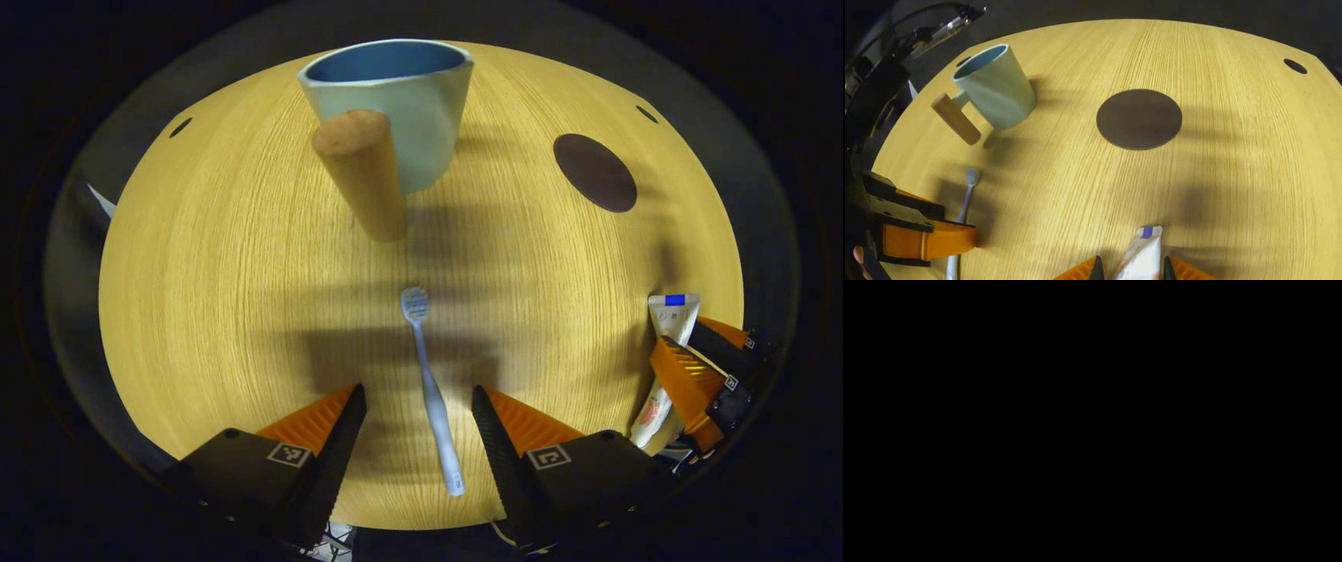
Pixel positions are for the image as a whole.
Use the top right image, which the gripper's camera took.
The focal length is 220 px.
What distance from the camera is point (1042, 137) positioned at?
8.76 inches

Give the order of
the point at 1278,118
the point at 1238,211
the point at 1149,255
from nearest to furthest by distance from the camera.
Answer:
the point at 1149,255 → the point at 1238,211 → the point at 1278,118

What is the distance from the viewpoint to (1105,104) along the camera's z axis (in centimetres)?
23.1

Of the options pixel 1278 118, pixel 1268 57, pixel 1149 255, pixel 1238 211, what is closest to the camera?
pixel 1149 255

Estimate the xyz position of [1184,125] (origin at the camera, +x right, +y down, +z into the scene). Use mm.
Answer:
(90, -19, 200)

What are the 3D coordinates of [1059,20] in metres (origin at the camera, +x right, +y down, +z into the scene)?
(-0.106, -0.362, 0.480)

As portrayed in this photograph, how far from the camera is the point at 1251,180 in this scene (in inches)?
5.83

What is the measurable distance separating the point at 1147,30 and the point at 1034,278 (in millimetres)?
468

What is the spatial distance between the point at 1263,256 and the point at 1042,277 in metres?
0.18

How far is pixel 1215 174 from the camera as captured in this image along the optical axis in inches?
6.29

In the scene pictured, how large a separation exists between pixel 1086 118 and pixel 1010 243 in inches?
6.23

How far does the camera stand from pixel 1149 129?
0.659 feet

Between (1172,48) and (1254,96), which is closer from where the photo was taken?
(1254,96)

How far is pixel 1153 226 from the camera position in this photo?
0.14m

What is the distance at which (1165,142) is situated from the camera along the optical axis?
189 mm

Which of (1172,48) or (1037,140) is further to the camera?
(1172,48)

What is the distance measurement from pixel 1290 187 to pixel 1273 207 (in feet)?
0.12

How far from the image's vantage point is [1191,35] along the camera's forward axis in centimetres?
33.9

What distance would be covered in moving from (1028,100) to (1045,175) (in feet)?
0.35

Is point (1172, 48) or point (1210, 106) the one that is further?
point (1172, 48)

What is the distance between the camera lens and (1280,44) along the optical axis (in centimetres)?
31.3

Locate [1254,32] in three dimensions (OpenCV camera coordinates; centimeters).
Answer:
(34.9, -31.5, 33.0)

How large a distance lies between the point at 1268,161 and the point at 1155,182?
12.0cm
